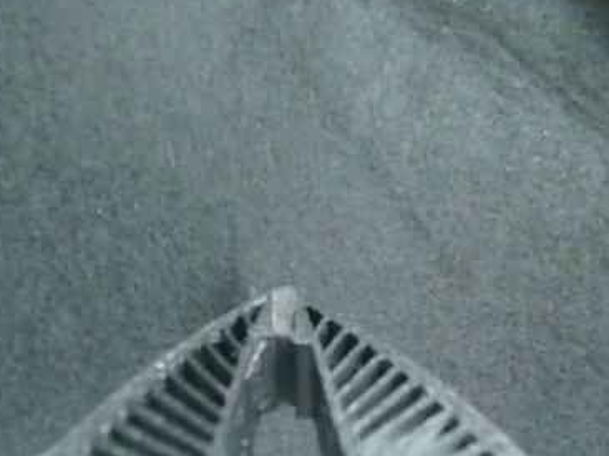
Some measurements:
1. Depth to point x=583, y=324, please. Answer in inches. Leave out the unit.
6.4
2. Depth estimate for point x=48, y=251, please. Answer in inches. Leave out the unit.
5.9
3. camera to point x=113, y=53 distance pls
Answer in inches. Leave out the unit.
6.3
4. How far away does point x=385, y=186 sit from the point where this was shot, in inches? Leave out the unit.
6.4
5. What's the z-distance of point x=327, y=57 from the camera, in inches? Leave out the unit.
6.6
6. the depth at point x=136, y=121, in inches? Leave out the unit.
6.2
